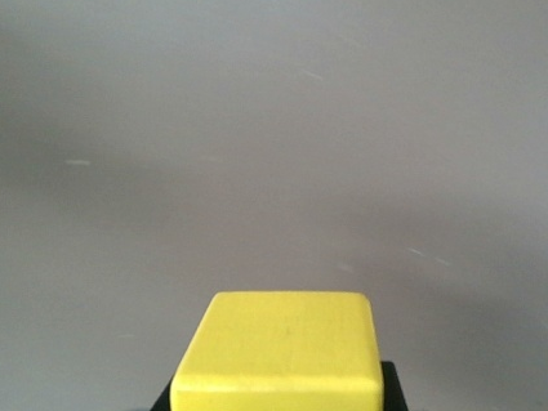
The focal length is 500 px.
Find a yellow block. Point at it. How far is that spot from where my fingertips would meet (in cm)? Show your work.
Where the fingertips would meet: pixel (291, 388), depth ≈ 16.4 cm
Yellow block: pixel (276, 394), depth ≈ 11.5 cm
Ahead = object depth - fingertip depth = 11.5 - 16.4 = -4.9 cm
Right of the fingertips ≈ 0.0 cm
Down from the fingertips ≈ -1.6 cm
Distance = √(ahead² + right² + down²) = √((-4.9)² + 0.0² + (-1.6)²) = 5.2 cm
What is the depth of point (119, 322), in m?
0.416
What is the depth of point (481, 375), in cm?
39.9
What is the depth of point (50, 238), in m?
0.402
